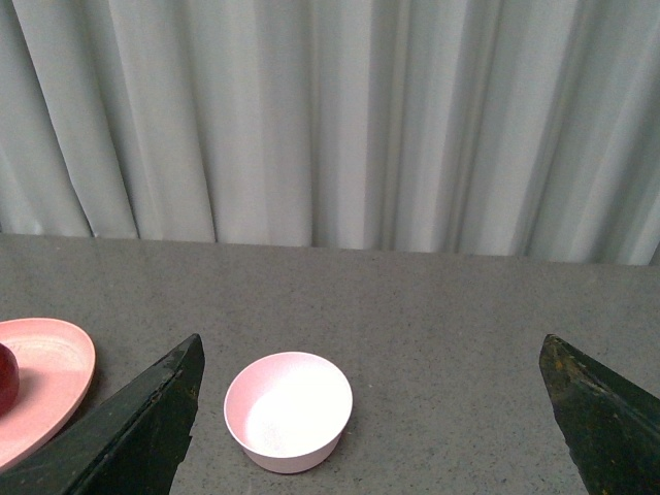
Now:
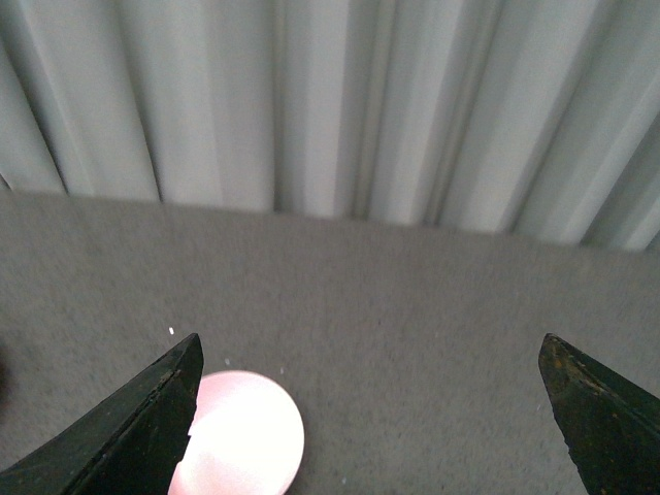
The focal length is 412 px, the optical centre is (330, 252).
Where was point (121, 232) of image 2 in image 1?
[186, 264]
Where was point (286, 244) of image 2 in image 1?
[325, 270]
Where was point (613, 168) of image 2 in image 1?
[605, 194]
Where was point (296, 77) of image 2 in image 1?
[330, 134]
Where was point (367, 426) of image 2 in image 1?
[404, 401]
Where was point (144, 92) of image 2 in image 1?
[209, 151]
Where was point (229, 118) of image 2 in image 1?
[276, 168]
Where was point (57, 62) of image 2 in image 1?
[146, 131]
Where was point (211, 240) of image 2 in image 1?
[262, 268]
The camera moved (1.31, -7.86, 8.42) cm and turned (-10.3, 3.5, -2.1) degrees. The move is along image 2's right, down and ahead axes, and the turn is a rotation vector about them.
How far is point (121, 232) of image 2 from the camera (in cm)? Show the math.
In image 1: (186, 264)
Lens distortion: small
With the camera's turn undone = (186, 264) rotated by (10.3, -3.5, 2.1) degrees = (156, 183)
Disparity in y = 183 - 232 = -49 px
Pixels from centre = 183 - 252 = -69 px
Depth = (focal length * move down - pixels from centre * move ahead) / disparity = (412 * (-7.86) - (-69) * 8.42) / (-49) = (-3238.32 - (-580.98)) / (-49) = -2657.34 / (-49) = 54.2 cm
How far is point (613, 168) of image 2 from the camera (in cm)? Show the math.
In image 1: (605, 194)
Lens distortion: small
With the camera's turn undone = (605, 194) rotated by (10.3, -3.5, 2.1) degrees = (583, 129)
Disparity in y = 129 - 168 = -39 px
Pixels from centre = 129 - 252 = -123 px
Depth = (focal length * move down - pixels from centre * move ahead) / disparity = (412 * (-7.86) - (-123) * 8.42) / (-39) = (-3238.32 - (-1035.66)) / (-39) = -2202.66 / (-39) = 56.5 cm
